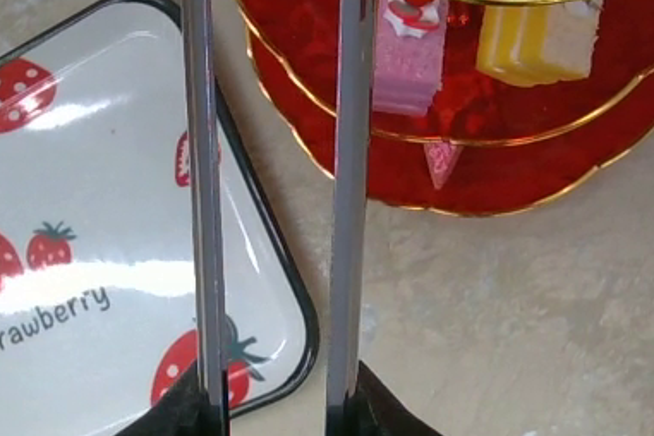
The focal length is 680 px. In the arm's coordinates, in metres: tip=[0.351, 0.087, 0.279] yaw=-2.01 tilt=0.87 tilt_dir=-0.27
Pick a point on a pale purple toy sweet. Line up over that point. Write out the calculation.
Pale purple toy sweet: pixel (407, 59)
Where the gripper would land: (373, 306)
Offset right in the picture ≈ 0.025 m
Offset up in the picture ≈ 0.097 m
Picture right, in the arm's axes = (cos(yaw), sin(yaw)) = (cos(-2.01), sin(-2.01)) = (-0.425, -0.905)
Picture up, in the arm's axes = (-sin(yaw), cos(yaw)) = (0.905, -0.425)
Move = offset right × picture right + offset up × picture up = 0.025 × (-0.425, -0.905) + 0.097 × (0.905, -0.425) = (0.077, -0.064) m
Target = tip + move = (0.351, 0.087) + (0.077, -0.064) = (0.428, 0.023) m
Length of the move = √(0.077² + (-0.064)²) = 0.100 m
Lined up to begin with (within 0.02 m)? 0.100 ≥ 0.02, so no
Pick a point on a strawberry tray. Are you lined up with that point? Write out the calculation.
Strawberry tray: pixel (7, 229)
Where the gripper would land: (373, 306)
Offset right in the picture ≈ -0.242 m
Offset up in the picture ≈ 0.051 m
Picture right, in the arm's axes = (cos(yaw), sin(yaw)) = (cos(-2.01), sin(-2.01)) = (-0.425, -0.905)
Picture up, in the arm's axes = (-sin(yaw), cos(yaw)) = (0.905, -0.425)
Move = offset right × picture right + offset up × picture up = -0.242 × (-0.425, -0.905) + 0.051 × (0.905, -0.425) = (0.149, 0.197) m
Target = tip + move = (0.351, 0.087) + (0.149, 0.197) = (0.500, 0.284) m
Length of the move = √(0.149² + 0.197²) = 0.247 m
Lined up (within 0.02 m)? 0.247 ≥ 0.02, so no
